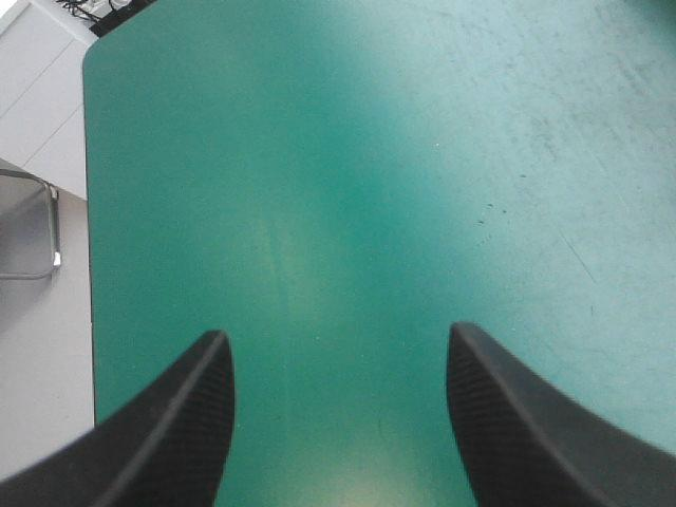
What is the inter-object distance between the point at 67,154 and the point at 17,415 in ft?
2.987

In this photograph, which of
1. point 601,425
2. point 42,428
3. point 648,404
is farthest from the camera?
point 42,428

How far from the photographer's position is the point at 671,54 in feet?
1.147

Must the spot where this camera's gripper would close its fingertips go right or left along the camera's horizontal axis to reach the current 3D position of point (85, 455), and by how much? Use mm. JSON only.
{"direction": "left", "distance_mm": 35}

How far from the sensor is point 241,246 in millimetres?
446

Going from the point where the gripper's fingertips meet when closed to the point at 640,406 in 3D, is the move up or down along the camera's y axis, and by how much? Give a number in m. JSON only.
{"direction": "down", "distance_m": 0.066}

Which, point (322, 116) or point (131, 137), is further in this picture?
point (131, 137)

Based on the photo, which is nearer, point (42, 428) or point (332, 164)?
point (332, 164)

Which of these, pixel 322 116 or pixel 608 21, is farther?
pixel 322 116

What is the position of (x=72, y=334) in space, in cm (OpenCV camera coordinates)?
(-89.7, 36.7, 180.8)

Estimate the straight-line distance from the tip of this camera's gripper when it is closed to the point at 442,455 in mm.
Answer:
236

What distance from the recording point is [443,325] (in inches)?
13.72

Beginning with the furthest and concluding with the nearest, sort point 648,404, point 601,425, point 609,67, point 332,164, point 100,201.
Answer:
point 100,201, point 332,164, point 609,67, point 648,404, point 601,425

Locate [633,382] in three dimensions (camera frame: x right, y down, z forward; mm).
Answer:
(165, 86, 292)

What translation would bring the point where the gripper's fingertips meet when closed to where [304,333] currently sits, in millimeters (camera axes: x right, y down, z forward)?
(-23, 48, 271)

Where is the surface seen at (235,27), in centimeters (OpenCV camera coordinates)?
(-10.5, -21.1, 55.6)

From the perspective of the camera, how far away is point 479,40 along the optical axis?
418 millimetres

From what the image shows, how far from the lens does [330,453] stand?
35.0 cm

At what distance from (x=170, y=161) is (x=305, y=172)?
16.1 cm

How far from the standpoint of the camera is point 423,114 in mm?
414

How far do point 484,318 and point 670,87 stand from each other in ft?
0.632

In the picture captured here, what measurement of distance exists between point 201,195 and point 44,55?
1.217m

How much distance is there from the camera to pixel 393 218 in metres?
0.393

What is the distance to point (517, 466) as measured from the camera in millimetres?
79

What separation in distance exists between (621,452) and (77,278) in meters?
2.073

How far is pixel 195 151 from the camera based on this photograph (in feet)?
1.681

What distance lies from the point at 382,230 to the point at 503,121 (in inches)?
4.65
